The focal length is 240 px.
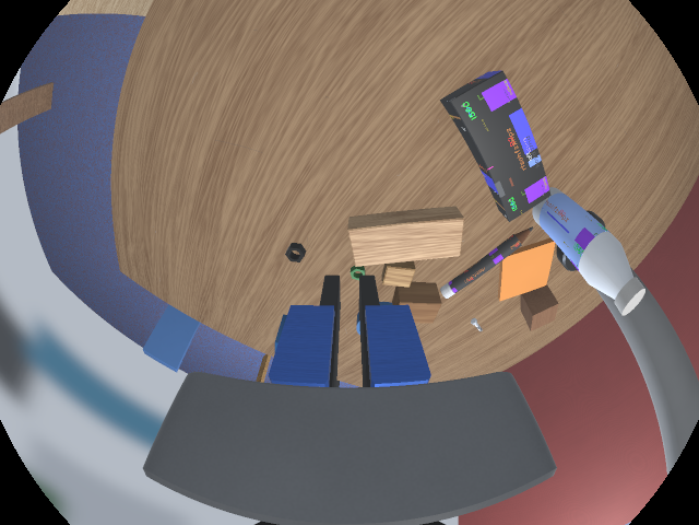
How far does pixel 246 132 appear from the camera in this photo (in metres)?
0.183

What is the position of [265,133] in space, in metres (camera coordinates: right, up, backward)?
(-0.075, 0.116, -0.184)

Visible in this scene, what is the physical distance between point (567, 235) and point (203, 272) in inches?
17.32

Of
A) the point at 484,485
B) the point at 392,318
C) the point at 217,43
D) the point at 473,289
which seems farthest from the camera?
the point at 473,289

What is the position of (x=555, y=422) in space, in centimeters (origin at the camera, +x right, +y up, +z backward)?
(49.4, -38.4, -32.3)

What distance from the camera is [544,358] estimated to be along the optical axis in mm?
449

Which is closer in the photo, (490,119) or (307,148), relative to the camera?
(490,119)

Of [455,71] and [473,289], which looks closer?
[455,71]

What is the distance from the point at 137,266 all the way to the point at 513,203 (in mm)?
552

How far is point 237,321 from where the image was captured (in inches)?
14.50

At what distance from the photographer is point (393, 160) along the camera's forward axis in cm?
19.6

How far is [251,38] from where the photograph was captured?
126 millimetres

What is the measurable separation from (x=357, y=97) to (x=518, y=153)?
143 millimetres

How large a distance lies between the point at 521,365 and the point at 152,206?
86.7 centimetres

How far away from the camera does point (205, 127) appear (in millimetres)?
177

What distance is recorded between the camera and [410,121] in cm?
17.3

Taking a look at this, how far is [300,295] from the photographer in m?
0.314

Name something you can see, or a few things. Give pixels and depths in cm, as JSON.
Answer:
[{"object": "marker", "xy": [485, 264], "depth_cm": 24.4}, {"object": "nut", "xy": [293, 255], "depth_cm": 26.6}, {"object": "block", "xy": [405, 235], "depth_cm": 21.4}, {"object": "bottle", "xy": [590, 248], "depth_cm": 12.6}, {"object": "box", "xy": [500, 142], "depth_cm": 15.0}]
